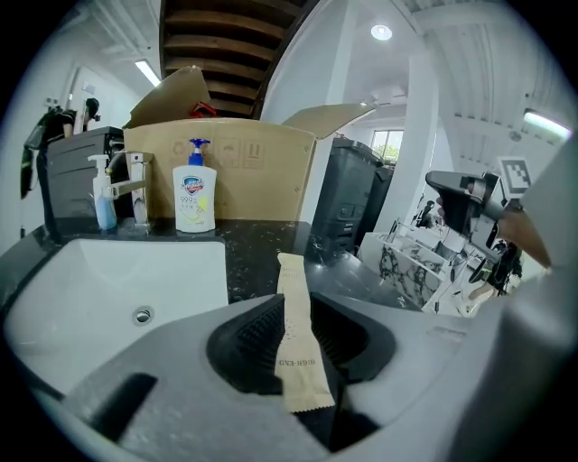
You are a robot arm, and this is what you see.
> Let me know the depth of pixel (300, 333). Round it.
approx. 14 centimetres
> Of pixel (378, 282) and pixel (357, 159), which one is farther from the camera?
pixel (357, 159)
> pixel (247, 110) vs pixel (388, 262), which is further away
pixel (247, 110)
